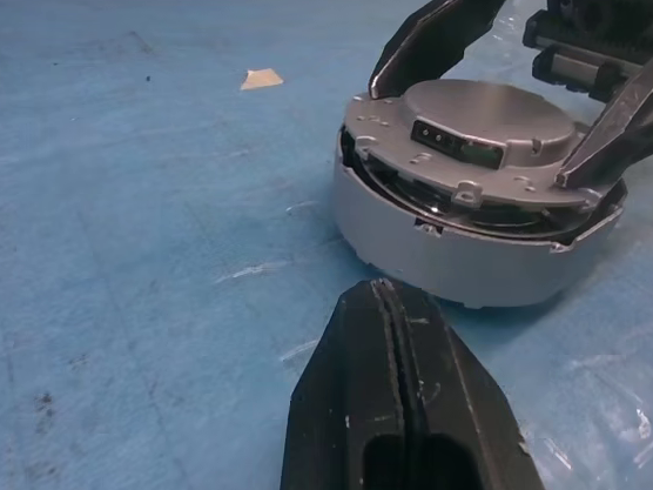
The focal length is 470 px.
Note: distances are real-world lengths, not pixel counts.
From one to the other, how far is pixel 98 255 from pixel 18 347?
0.041 metres

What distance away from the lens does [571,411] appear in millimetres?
126

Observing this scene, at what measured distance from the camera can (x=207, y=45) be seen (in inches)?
13.34

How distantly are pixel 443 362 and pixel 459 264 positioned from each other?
0.211 feet

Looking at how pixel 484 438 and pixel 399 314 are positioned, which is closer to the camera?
pixel 484 438

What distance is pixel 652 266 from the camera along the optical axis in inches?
7.09

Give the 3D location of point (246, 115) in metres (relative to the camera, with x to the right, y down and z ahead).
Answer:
(-0.044, -0.070, 0.253)

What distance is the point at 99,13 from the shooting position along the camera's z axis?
14.85 inches

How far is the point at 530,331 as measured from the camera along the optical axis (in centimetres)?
14.7

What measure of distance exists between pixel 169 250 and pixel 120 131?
99 mm

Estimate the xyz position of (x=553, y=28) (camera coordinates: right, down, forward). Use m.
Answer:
(0.088, -0.084, 0.177)

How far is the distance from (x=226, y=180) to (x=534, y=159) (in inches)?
4.86

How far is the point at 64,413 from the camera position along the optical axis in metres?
0.115

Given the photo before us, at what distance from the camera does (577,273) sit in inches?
5.63

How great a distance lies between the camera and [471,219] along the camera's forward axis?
0.414 ft

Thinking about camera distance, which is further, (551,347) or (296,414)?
(551,347)

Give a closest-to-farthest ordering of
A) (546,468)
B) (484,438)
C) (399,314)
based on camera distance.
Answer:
(484,438) < (399,314) < (546,468)

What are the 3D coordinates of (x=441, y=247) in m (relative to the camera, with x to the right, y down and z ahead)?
(0.032, 0.001, 0.127)

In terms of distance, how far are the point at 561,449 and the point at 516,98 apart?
0.111 m

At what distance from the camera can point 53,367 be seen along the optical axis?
12.6cm

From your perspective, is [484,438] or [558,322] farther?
[558,322]

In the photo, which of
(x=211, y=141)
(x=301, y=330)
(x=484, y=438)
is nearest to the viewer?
(x=484, y=438)

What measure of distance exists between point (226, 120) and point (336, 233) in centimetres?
10.9
